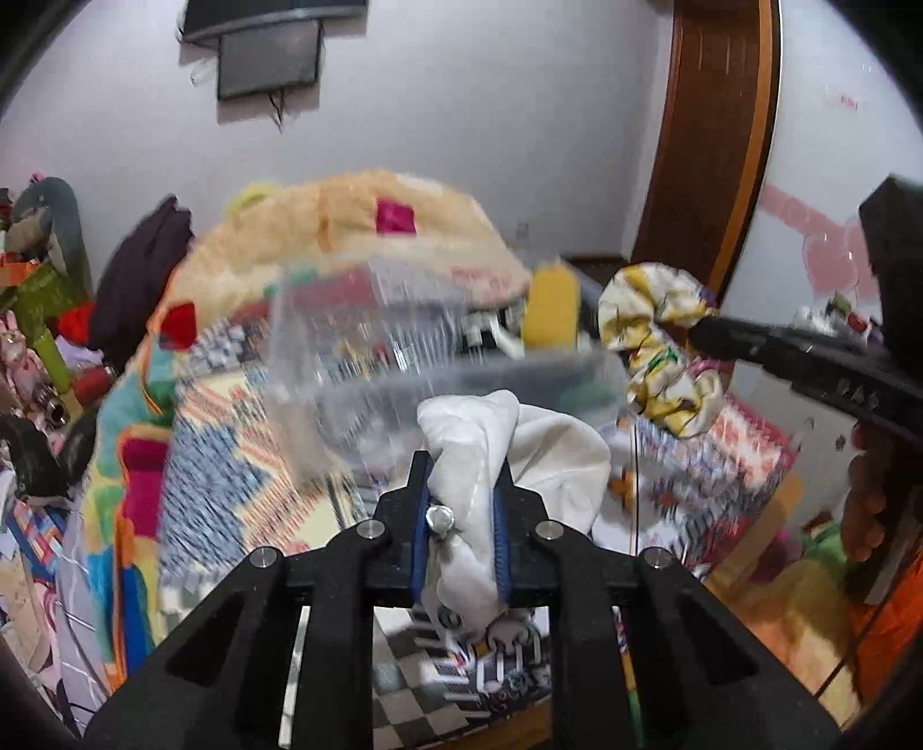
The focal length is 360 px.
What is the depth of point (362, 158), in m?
1.231
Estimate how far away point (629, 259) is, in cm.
215.4
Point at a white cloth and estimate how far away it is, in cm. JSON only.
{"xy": [555, 454], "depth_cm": 13.7}
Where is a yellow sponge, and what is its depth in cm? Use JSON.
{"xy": [552, 303], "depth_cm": 23.2}
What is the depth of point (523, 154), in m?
1.489
